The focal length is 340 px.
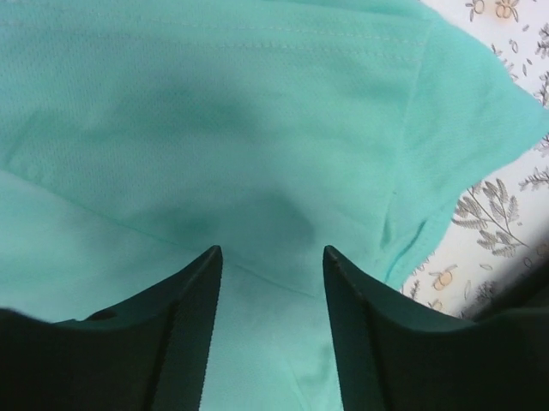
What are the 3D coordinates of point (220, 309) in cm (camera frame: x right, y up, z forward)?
(-2.8, -5.2, 17.4)

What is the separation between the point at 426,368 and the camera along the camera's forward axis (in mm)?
52

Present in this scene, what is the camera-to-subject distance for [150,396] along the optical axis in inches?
2.67

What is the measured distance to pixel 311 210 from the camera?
0.17 m

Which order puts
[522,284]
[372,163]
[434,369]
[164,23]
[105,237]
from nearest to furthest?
[434,369]
[164,23]
[105,237]
[372,163]
[522,284]

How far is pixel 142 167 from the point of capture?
14.3cm

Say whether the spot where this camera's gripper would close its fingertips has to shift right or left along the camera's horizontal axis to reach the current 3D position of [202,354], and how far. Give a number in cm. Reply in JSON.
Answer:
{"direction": "left", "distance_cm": 2.2}

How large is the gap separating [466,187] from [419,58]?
0.08m

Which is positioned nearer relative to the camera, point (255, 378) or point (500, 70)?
point (500, 70)

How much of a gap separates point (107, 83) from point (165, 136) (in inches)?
1.14

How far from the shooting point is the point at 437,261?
0.658 ft

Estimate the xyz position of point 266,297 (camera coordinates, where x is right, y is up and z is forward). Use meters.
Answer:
(-0.004, -0.047, 0.178)

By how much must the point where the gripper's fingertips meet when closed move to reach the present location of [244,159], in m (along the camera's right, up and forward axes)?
(-0.012, 0.042, 0.003)

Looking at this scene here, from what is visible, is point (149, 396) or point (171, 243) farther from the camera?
point (171, 243)

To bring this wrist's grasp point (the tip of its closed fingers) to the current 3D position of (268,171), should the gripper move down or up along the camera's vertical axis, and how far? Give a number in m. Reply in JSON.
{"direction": "up", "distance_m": 0.037}

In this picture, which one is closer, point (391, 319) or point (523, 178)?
point (391, 319)

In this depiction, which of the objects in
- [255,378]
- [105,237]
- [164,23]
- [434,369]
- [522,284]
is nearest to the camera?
[434,369]

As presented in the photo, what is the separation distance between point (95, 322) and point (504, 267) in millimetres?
237

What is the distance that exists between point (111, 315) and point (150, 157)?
0.279 ft

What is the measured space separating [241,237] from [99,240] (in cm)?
6.3

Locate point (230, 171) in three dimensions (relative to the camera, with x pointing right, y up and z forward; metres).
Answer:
(-0.020, 0.017, 0.152)

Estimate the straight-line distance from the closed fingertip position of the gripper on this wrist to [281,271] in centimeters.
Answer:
2.8

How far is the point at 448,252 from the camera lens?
0.656 feet

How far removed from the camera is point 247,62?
13.8 cm

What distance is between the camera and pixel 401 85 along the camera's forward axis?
0.518 ft

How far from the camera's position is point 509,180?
195 millimetres
